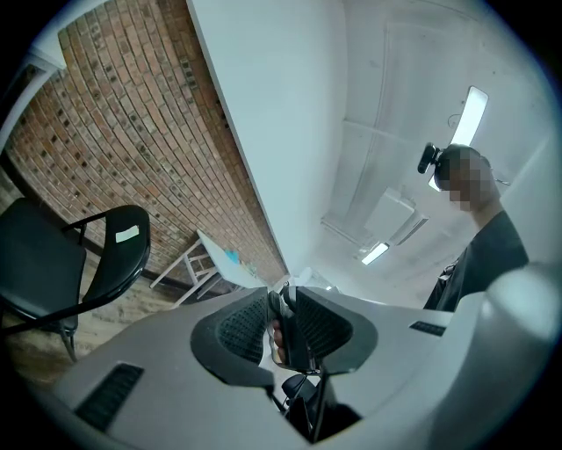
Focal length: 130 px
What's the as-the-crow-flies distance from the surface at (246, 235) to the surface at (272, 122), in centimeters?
It's about 129.3 cm.

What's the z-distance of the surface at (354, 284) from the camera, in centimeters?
That's 365.8 cm.

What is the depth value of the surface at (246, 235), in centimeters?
It's about 167.9 cm away.

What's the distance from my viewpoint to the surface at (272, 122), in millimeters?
The depth is 909 mm.

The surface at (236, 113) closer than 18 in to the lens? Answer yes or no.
No.

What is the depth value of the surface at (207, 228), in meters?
I'd say 1.183 m.

